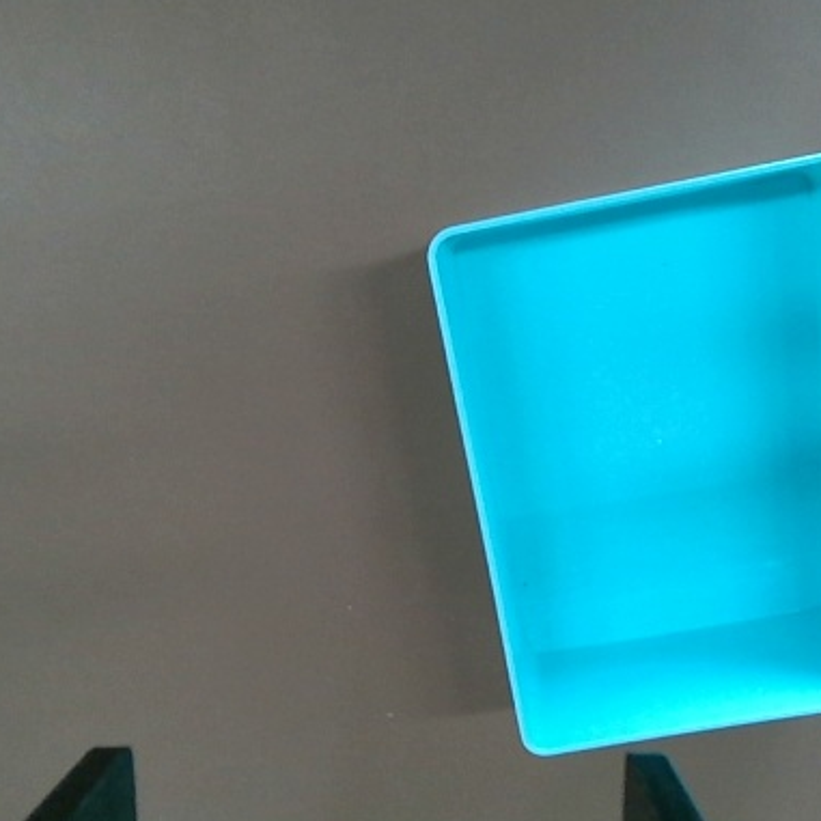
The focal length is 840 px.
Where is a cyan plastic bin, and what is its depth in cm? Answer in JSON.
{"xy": [684, 356], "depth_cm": 53.3}
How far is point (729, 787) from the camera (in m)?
0.64
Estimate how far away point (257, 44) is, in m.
0.48
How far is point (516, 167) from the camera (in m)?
0.50
